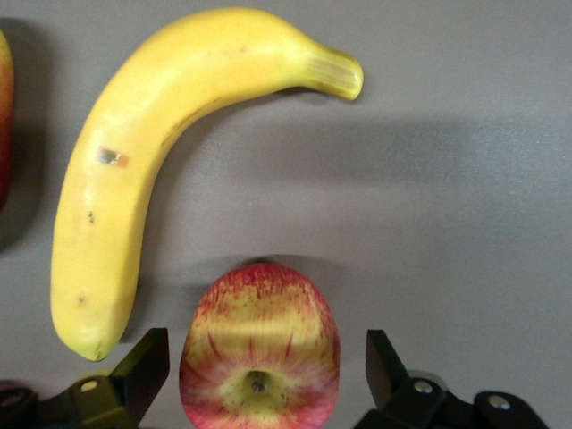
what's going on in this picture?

a banana and a red and yellow apple lie on a plain grey surface, with black gripper fingers at the bottom and part of another reddish fruit at the left edge.

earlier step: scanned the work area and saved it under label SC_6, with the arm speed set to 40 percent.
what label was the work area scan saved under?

SC_6

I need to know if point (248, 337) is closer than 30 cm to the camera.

yes

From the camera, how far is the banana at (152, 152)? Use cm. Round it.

14 cm

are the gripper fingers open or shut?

open

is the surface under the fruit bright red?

no, the surface under the fruit is grey.

